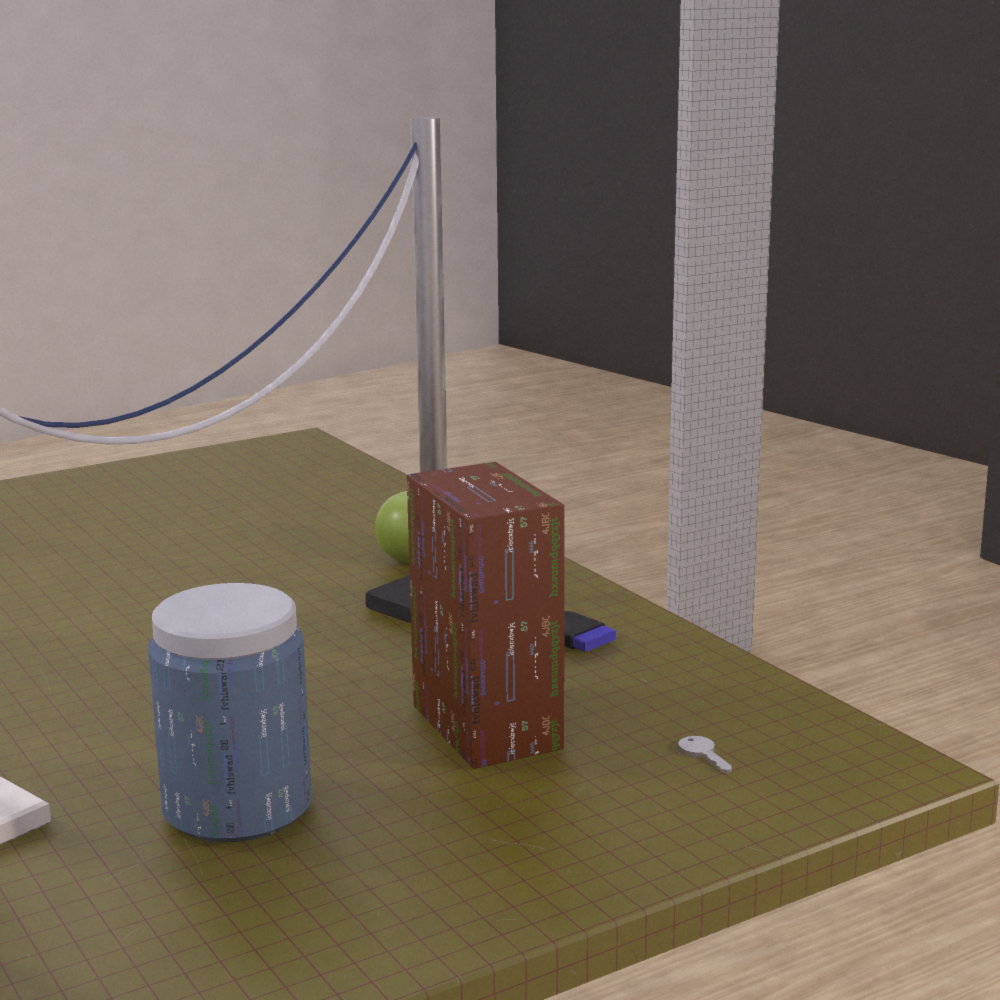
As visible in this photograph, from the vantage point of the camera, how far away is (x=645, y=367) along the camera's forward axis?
14.845 feet

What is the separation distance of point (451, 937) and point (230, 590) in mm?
236

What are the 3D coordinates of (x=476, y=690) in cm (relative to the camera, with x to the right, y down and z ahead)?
(-1.4, 11.2, 95.0)

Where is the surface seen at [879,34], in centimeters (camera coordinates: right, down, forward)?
(87.4, -107.2, 370.9)

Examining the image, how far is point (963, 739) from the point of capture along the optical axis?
2.420 metres

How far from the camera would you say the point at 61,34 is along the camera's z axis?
3.856 meters

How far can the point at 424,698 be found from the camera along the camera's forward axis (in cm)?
102.6

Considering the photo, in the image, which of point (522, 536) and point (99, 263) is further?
point (99, 263)

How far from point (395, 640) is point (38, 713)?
0.252 m

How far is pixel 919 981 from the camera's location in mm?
1846

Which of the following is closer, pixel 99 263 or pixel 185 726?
pixel 185 726

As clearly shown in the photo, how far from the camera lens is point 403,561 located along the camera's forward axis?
1.290 meters

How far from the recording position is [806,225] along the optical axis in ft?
13.078

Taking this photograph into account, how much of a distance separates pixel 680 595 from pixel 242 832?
1.789m

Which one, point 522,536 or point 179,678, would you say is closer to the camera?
point 179,678

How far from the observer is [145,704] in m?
1.056

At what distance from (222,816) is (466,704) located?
0.163 meters
